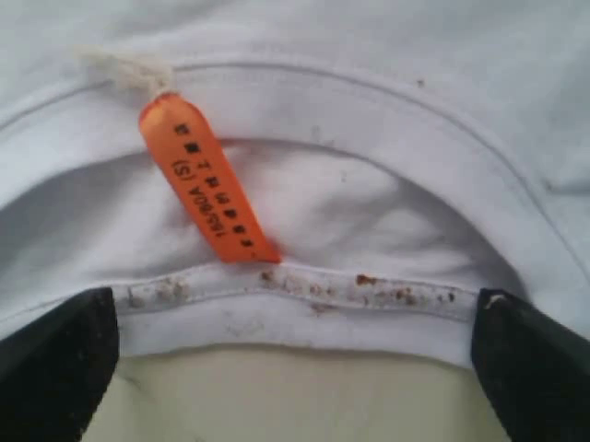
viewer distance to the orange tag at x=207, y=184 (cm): 10.6
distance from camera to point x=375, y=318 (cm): 12.7
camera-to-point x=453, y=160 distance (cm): 11.3
